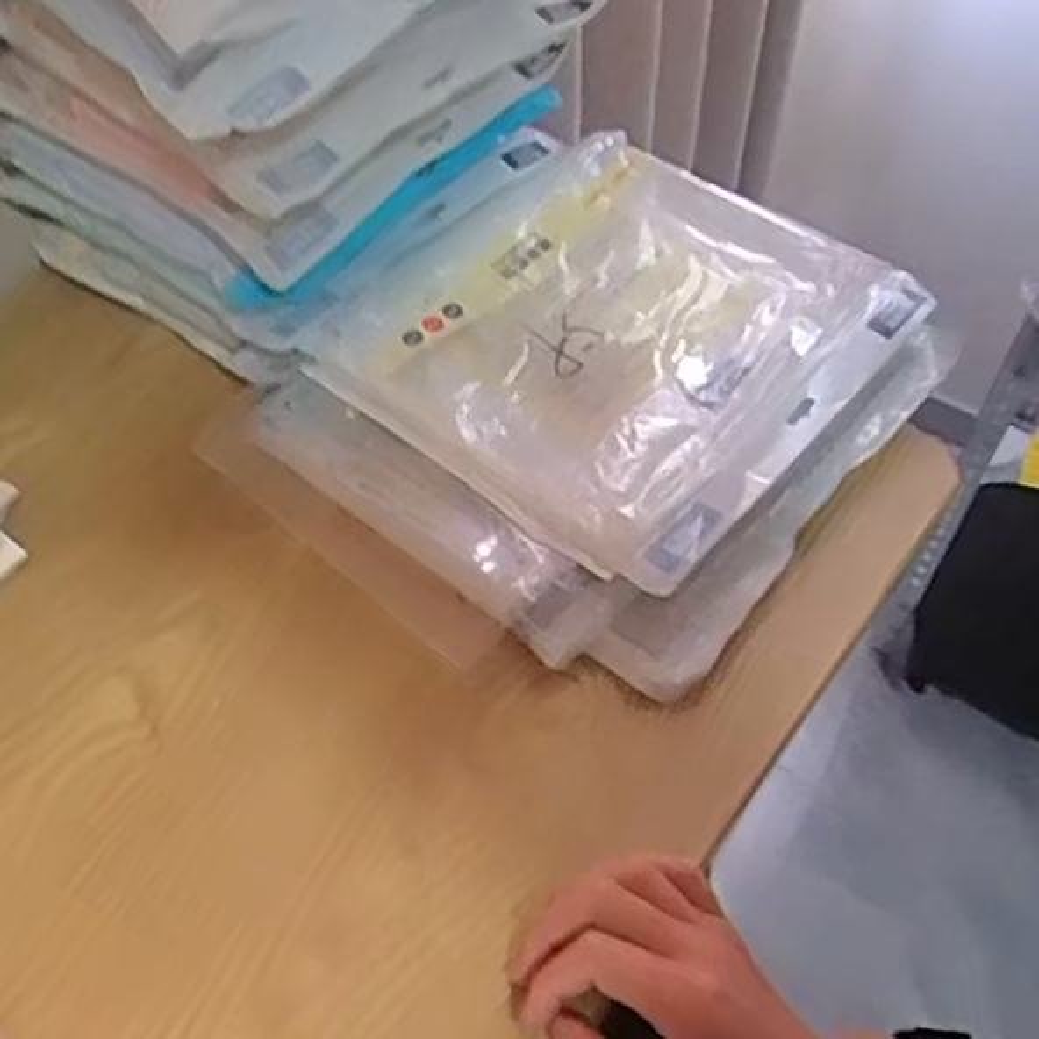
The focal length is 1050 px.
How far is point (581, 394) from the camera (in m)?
0.63
